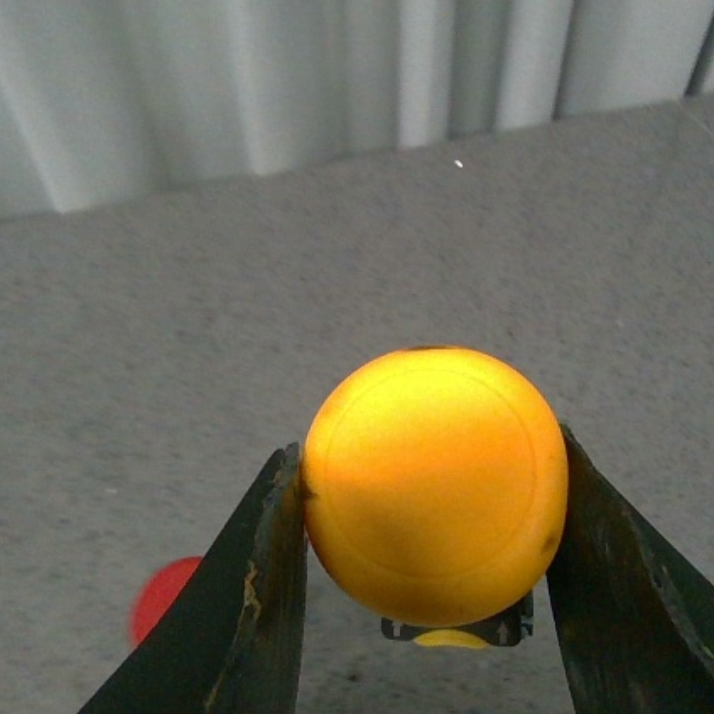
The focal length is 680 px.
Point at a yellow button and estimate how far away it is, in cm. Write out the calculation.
Position in the image: (432, 468)
Edge pixels: (434, 348), (434, 625)
Span in the image = 625 - 348 = 277 px
Real span ≈ 3.6 cm
Depth = focal length · real span / span in the image = 680 · 3.6 / 277 = 8.8 cm
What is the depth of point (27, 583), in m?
0.297
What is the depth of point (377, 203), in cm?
48.7
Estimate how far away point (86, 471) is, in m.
0.337
